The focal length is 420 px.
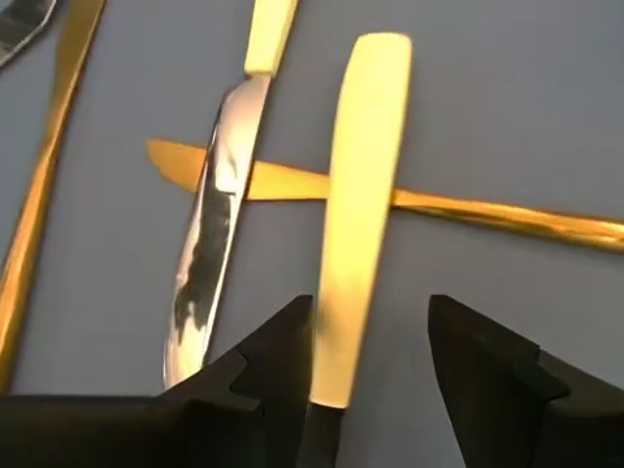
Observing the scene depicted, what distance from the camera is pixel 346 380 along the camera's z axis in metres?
0.104

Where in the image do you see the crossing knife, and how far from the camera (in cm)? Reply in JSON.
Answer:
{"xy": [213, 228], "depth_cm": 12.7}

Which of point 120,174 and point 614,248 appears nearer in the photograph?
point 614,248

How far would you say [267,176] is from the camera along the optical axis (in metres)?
0.129

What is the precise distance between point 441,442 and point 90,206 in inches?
4.89

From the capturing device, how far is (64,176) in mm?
141

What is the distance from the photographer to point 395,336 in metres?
0.112

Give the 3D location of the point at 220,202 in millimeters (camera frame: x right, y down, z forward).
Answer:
(-28, -10, 129)

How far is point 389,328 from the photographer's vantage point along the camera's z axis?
11.3 centimetres

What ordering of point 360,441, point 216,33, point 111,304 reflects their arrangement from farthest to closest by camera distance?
point 216,33 > point 111,304 > point 360,441

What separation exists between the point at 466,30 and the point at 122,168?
0.120 m

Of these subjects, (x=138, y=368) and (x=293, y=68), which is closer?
(x=138, y=368)

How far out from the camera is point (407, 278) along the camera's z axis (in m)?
0.116

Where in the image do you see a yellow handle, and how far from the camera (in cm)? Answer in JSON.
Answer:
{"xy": [358, 195], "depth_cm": 10.8}

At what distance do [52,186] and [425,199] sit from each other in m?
0.119

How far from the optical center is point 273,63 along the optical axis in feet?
0.452

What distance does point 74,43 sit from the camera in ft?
0.510

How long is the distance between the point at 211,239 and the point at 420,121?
73 mm

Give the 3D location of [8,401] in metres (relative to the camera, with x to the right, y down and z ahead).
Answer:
(-0.026, 0.014, 0.036)
